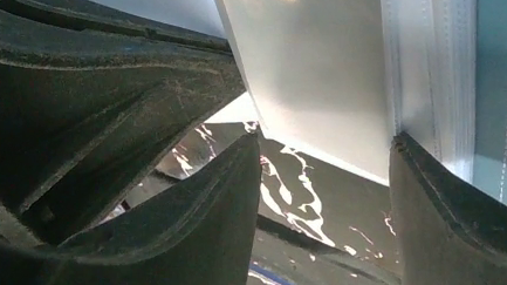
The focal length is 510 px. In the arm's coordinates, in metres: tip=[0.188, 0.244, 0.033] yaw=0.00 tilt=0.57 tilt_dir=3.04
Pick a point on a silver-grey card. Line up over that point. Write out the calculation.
Silver-grey card: at (313, 49)
Going straight down, the gripper lands at: (338, 122)
Gap right in the image ~ -0.007 m
Gap up in the image ~ 0.027 m
Image right, in the arm's axes = (cos(yaw), sin(yaw)) = (cos(0.00), sin(0.00)) = (1.000, 0.000)
Image up, in the arm's axes = (-sin(yaw), cos(yaw)) = (0.000, 1.000)
Move = gap right * image right + gap up * image up = -0.007 * (1.000, 0.000) + 0.027 * (0.000, 1.000) = (-0.007, 0.027) m
Goal = tip + move = (0.188, 0.244) + (-0.007, 0.027) = (0.181, 0.271) m
Distance to move = sqrt((-0.007)**2 + 0.027**2) = 0.028 m
Already lined up (within 0.02 m)? 0.028 >= 0.02, so no
